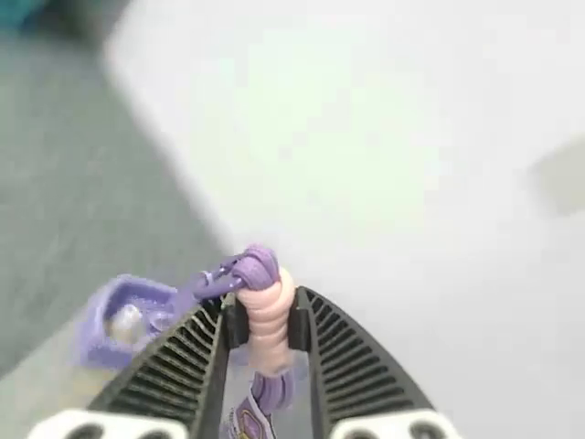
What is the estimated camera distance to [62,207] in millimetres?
427

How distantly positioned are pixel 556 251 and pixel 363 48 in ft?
0.876

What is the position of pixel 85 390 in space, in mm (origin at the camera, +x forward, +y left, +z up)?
(352, 184, -145)

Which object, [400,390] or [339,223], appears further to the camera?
[339,223]

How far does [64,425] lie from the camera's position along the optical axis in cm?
6.7

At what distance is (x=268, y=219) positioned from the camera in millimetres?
506

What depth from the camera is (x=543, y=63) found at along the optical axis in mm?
352

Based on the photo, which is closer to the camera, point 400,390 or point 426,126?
point 400,390

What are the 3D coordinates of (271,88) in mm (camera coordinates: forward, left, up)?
(466, 34, 149)

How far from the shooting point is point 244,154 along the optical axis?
50.0 cm

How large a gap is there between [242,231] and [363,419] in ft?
1.517

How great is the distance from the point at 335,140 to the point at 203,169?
186 mm

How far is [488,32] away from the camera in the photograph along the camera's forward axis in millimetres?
365

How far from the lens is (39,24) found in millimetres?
532

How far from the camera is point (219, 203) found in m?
0.534

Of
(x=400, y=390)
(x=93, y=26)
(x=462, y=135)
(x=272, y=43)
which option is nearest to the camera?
(x=400, y=390)

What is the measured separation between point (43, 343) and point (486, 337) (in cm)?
41.5

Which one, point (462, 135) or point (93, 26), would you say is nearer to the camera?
point (462, 135)

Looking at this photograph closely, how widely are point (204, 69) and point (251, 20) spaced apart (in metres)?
0.084

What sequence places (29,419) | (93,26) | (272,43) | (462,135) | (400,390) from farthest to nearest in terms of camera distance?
1. (93,26)
2. (272,43)
3. (462,135)
4. (29,419)
5. (400,390)

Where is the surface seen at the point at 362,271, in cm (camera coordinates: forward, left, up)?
(46.7, -6.9, -5.8)

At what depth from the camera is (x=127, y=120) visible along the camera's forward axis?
0.556 metres

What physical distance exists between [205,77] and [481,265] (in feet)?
1.237
